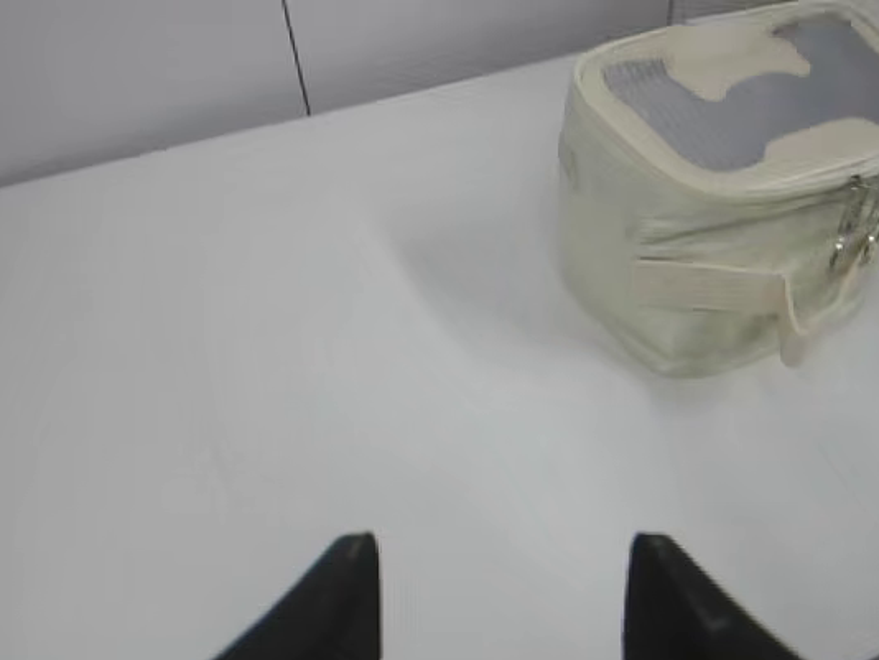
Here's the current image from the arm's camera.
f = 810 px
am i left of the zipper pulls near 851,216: Yes.
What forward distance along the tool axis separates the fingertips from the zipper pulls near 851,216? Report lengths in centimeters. Approx. 29.9 cm.
